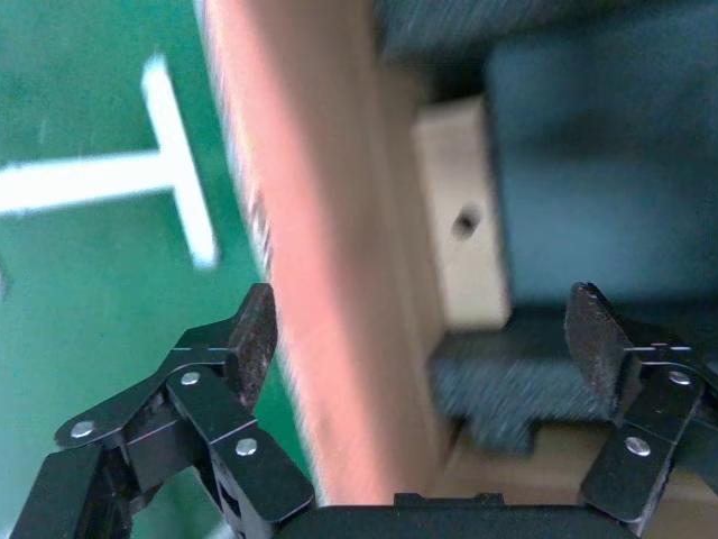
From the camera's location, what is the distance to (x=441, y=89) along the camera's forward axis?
36.6cm

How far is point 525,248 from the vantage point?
0.39 metres

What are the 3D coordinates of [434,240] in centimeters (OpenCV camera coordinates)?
(5.9, -2.2, 37.9)

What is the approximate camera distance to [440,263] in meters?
0.38

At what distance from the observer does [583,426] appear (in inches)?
14.77

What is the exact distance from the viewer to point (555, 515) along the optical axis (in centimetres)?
7.3

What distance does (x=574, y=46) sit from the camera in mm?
316

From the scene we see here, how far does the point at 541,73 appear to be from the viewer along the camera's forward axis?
33.0 cm

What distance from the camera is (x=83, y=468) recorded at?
9.0 cm

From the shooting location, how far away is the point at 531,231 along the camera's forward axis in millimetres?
382
